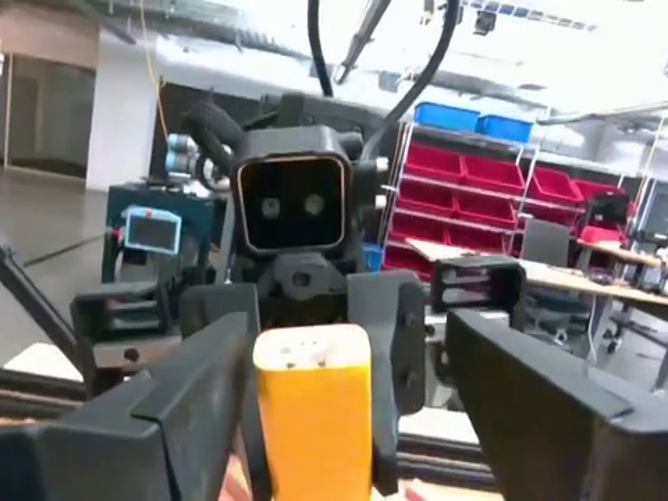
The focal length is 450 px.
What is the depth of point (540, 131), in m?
4.663
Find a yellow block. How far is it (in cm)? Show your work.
Pixel: (309, 359)
Endpoints: (260, 412), (369, 412)
Size in the image = 369 - 260 = 109 px
Actual size ≈ 2.2 cm
Distance from the camera = focal length × actual size / size in the image = 450 × 2.2 / 109 = 9.1 cm
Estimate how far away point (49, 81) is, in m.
4.970
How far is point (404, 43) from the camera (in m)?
4.810
